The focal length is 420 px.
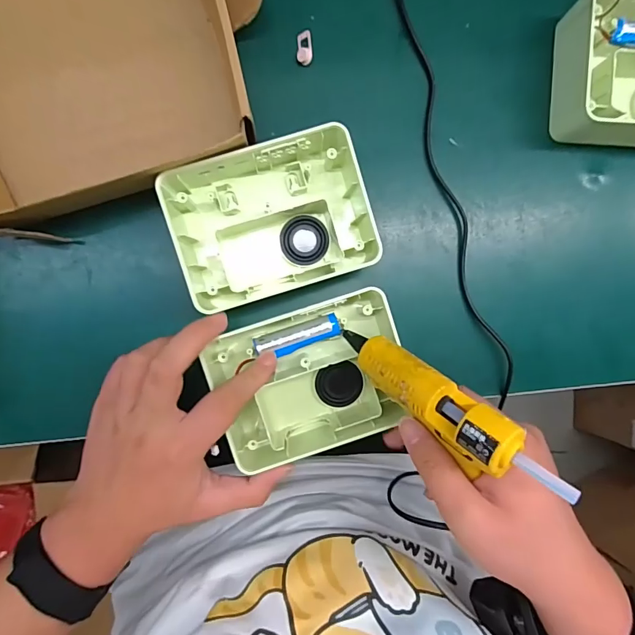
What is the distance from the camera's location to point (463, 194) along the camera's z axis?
0.355 metres

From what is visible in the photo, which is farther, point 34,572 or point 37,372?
point 37,372

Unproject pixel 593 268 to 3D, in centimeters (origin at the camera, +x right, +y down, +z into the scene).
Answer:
(24.2, -4.3, 37.2)

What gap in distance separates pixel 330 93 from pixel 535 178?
0.187 meters

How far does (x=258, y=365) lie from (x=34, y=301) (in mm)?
189

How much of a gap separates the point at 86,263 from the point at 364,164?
9.45 inches

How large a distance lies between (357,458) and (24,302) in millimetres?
332

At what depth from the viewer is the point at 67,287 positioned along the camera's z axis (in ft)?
1.104

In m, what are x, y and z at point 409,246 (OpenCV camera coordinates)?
(0.077, -0.060, 0.356)

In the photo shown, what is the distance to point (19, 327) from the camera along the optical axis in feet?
1.117

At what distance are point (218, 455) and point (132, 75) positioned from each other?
31.0 cm

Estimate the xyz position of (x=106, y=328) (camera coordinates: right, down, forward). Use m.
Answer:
(-0.169, 0.009, 0.339)

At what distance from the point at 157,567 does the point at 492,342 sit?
0.371 metres

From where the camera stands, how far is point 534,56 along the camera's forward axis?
0.354 metres

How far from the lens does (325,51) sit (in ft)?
1.122

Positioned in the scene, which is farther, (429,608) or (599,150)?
(599,150)

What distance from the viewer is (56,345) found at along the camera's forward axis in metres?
0.339

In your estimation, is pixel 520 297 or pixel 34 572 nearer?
pixel 34 572

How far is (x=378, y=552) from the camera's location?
1.081 ft

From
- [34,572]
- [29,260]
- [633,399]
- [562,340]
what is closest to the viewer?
[34,572]

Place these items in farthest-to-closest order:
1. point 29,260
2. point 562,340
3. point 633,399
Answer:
point 633,399
point 562,340
point 29,260

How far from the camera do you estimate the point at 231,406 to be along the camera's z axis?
11.60 inches

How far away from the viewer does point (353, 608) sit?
11.65 inches
